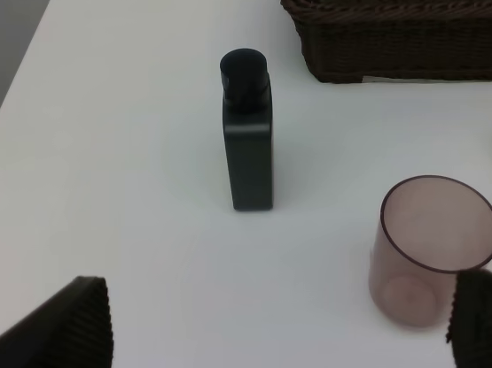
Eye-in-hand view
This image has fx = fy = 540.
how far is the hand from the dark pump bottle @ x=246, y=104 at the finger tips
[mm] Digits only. 236
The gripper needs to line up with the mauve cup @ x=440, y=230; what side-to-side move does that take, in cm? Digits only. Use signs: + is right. +11.1
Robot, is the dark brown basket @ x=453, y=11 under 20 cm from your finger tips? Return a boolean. False
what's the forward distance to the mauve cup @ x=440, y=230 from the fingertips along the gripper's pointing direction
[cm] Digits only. 20.2
